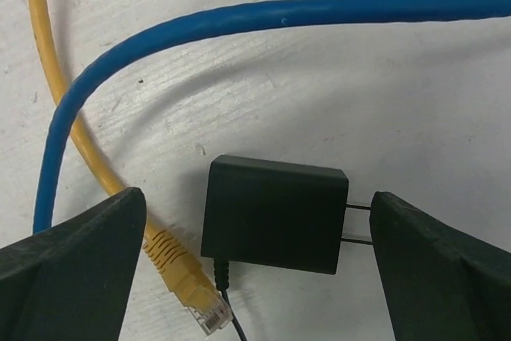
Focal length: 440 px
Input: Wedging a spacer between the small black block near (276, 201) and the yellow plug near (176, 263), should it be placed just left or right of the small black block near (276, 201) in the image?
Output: left
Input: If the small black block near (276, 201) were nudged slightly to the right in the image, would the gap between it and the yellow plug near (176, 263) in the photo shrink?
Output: no
